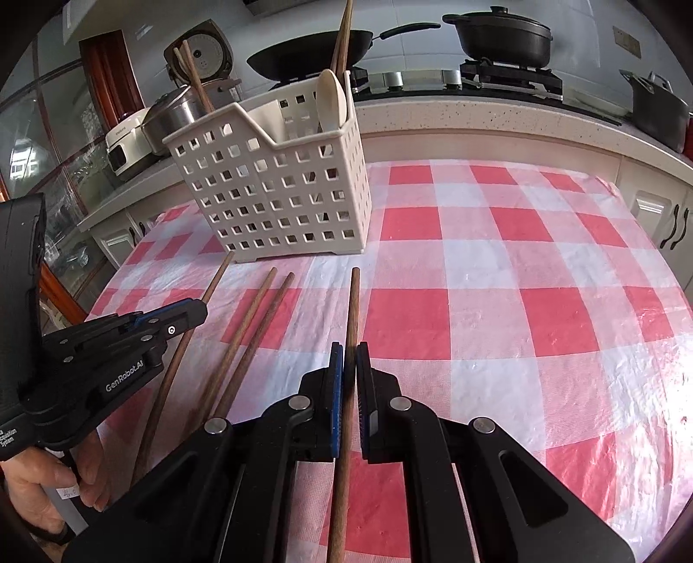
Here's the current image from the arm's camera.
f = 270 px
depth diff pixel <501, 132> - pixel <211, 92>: -11.0 in
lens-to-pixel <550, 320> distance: 5.7 in
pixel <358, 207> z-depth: 7.9 in
